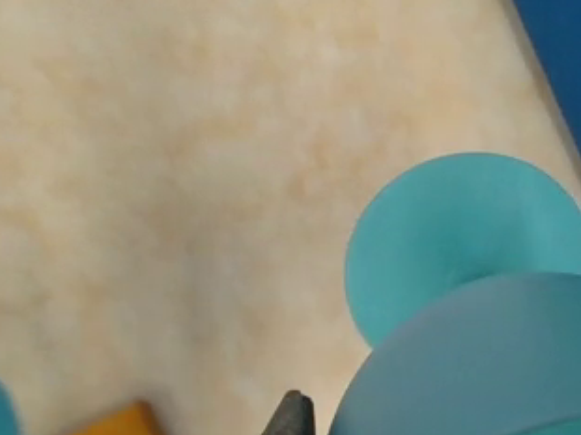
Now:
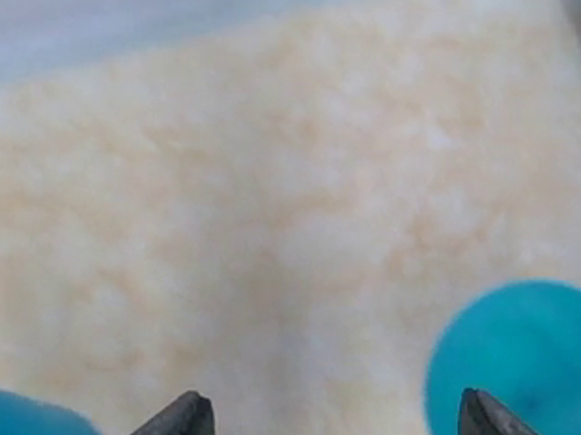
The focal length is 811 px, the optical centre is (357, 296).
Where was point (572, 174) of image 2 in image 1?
[469, 83]
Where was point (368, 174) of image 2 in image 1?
[265, 94]
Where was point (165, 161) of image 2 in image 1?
[56, 92]
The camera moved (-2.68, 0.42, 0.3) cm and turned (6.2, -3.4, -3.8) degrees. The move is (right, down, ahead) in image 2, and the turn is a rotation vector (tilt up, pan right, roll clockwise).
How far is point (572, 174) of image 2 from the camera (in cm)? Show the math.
Same point in image 1: (469, 83)
Lens distortion: small
Corrected for the turn = (469, 83) rotated by (-6.2, 3.4, 3.8) degrees = (526, 182)
Shift in x = 526 − 572 = -46 px
Pixels from centre = 526 − 357 = 169 px
Depth = (focal length × move right − pixels from centre × move ahead) ÷ shift = (811 × (-2.68) − 169 × 0.3) ÷ (-46) = (-2173.48 − 50.7) ÷ (-46) = -2224.18 ÷ (-46) = 48.4 cm
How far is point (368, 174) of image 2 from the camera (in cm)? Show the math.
Same point in image 1: (265, 94)
Lens distortion: small
Corrected for the turn = (265, 94) rotated by (-6.2, 3.4, 3.8) degrees = (325, 182)
Shift in x = 325 − 368 = -43 px
Pixels from centre = 325 − 357 = -32 px
Depth = (focal length × move right − pixels from centre × move ahead) ÷ shift = (811 × (-2.68) − (-32) × 0.3) ÷ (-43) = (-2173.48 − (-9.6)) ÷ (-43) = -2163.88 ÷ (-43) = 50.3 cm
